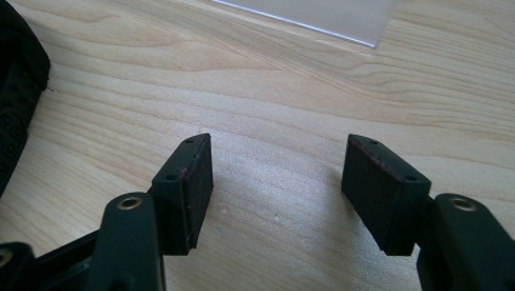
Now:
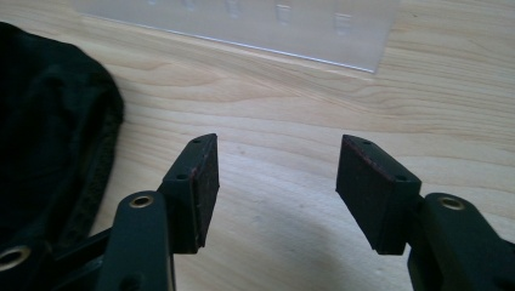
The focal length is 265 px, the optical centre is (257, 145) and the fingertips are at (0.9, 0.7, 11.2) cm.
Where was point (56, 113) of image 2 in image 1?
out of view
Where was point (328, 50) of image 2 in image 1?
[322, 15]
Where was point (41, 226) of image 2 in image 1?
out of view
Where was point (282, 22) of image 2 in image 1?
out of view
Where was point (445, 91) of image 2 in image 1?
[457, 76]
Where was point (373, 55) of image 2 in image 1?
[376, 26]
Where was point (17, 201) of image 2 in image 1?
out of view
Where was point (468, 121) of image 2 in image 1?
[483, 115]
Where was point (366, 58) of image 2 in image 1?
[366, 30]
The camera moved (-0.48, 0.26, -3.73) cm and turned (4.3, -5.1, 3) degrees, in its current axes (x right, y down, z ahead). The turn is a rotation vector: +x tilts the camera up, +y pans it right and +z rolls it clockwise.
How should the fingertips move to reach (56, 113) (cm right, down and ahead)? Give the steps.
Same point in image 1: out of view, so can't triangulate
Depth: about 16.2 cm
Right of the camera = (x - centre x) * depth / focal length = (56 - 257) * 16.2 / 265 = -12.3 cm
Down from the camera = (y - centre y) * depth / focal length = (113 - 145) * 16.2 / 265 = -2.0 cm
From the fingertips = (right, down, depth) - fingertips = (-12.3, -2.0, 16.2) - (0.9, 0.7, 11.2) = (-13.2, -2.7, 5.0) cm
Between the fingers? no
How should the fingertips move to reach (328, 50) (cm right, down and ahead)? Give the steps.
Same point in image 1: (322, 15)
Lens distortion: small
With the camera's turn undone = (322, 15) rotated by (-4.3, 5.1, -3) degrees = (339, 32)
Disparity in y = 32 - 50 = -18 px
Pixels from centre = 32 - 145 = -113 px
Depth = (focal length * move down - pixels from centre * move ahead) / disparity = (265 * 0.26 - (-113) * (-3.73)) / (-18) = (68.9 - 421.49) / (-18) = -352.59 / (-18) = 19.6 cm
Right of the camera = (x - centre x) * depth / focal length = (328 - 257) * 19.6 / 265 = 5.3 cm
Down from the camera = (y - centre y) * depth / focal length = (50 - 145) * 19.6 / 265 = -7.0 cm
From the fingertips = (right, down, depth) - fingertips = (5.3, -7.0, 19.6) - (0.9, 0.7, 11.2) = (4.4, -7.7, 8.4) cm
Between the fingers? no
